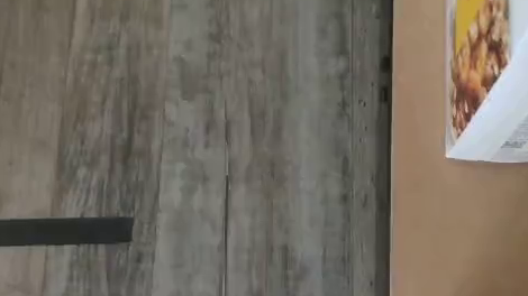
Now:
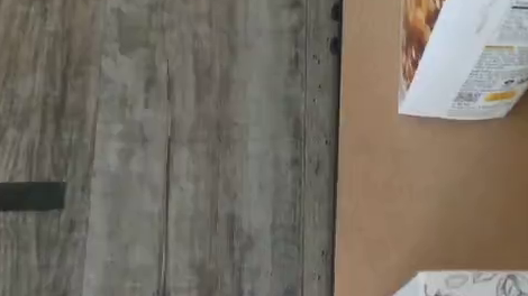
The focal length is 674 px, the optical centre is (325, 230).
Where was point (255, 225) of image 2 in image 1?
[307, 257]
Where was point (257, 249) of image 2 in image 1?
[310, 279]
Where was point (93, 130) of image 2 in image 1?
[158, 169]
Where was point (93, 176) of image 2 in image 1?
[158, 212]
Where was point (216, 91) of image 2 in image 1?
[270, 132]
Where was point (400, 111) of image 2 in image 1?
[447, 155]
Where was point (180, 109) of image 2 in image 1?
[237, 149]
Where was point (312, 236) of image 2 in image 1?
[360, 266]
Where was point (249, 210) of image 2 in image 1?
[302, 242]
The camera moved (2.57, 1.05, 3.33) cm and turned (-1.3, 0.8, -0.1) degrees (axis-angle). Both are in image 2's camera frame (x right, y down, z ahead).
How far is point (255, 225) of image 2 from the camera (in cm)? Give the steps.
In image 1: (307, 257)
Lens distortion: small
With the camera's turn undone = (307, 257) rotated by (1.3, -0.8, 0.1) degrees = (298, 242)
Disparity in x = 298 - 255 = 43 px
Pixels from centre = 298 - 325 = -27 px
Depth = (focal length * move right - pixels from centre * move ahead) / disparity = (674 * 2.57 - (-27) * 3.33) / 43 = (1732.18 - (-89.91)) / 43 = 1822.09 / 43 = 42.4 cm
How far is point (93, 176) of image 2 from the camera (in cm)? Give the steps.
In image 1: (158, 212)
Lens distortion: small
With the camera's turn undone = (158, 212) rotated by (1.3, -0.8, 0.1) degrees = (148, 196)
Disparity in x = 148 - 93 = 55 px
Pixels from centre = 148 - 325 = -177 px
Depth = (focal length * move right - pixels from centre * move ahead) / disparity = (674 * 2.57 - (-177) * 3.33) / 55 = (1732.18 - (-589.41)) / 55 = 2321.59 / 55 = 42.2 cm
